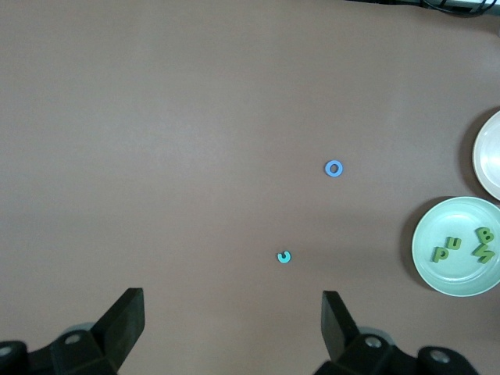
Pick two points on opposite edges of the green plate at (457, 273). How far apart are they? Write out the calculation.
True span: about 19.5 cm
Opposite edges: (456, 198), (456, 295)
Span in pixels = 295 - 198 = 97 px
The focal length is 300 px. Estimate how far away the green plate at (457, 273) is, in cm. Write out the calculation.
Depth = focal length * true span / span in pixels = 300 * 19.5 / 97 = 60.3 cm
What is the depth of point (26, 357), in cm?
10.0
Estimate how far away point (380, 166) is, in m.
0.609
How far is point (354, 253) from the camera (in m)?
0.620
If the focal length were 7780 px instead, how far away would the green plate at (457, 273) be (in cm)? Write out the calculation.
Depth = focal length * true span / span in pixels = 7780 * 19.5 / 97 = 1564.0 cm
